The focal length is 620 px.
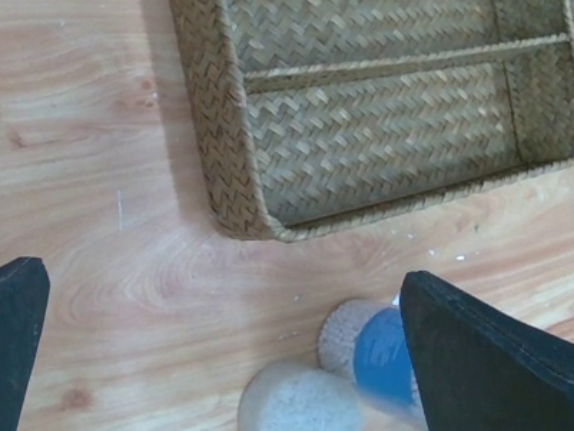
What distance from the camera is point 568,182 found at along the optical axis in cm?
50.5

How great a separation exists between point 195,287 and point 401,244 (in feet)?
0.49

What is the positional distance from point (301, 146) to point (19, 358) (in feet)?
0.93

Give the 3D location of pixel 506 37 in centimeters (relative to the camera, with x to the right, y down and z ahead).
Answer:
(15.8, -13.0, 46.4)

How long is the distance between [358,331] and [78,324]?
15.8 cm

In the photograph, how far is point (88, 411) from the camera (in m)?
0.33

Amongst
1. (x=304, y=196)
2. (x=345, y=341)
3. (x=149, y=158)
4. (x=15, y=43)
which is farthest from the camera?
(x=304, y=196)

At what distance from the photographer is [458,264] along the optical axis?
1.479 feet

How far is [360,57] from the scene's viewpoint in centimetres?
41.3

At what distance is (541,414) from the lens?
0.283ft

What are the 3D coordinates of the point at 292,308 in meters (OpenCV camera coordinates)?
(0.002, 0.057, 0.387)

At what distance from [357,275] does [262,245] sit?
0.07 meters

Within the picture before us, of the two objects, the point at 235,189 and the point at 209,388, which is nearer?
the point at 235,189

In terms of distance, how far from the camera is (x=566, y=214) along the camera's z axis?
50.3 cm

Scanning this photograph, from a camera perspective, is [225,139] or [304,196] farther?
[304,196]

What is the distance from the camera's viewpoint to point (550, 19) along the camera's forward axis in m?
0.43

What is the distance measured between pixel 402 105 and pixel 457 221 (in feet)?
0.30

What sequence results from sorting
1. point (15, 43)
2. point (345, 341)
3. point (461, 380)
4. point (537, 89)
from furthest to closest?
1. point (537, 89)
2. point (345, 341)
3. point (15, 43)
4. point (461, 380)

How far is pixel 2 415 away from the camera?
0.12 m

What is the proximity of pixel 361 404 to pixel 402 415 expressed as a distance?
0.096 feet

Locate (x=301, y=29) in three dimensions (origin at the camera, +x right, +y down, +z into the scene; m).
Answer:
(0.008, -0.118, 0.393)

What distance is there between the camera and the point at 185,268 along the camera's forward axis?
35.4 cm

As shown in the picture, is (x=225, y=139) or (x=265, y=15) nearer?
(x=225, y=139)
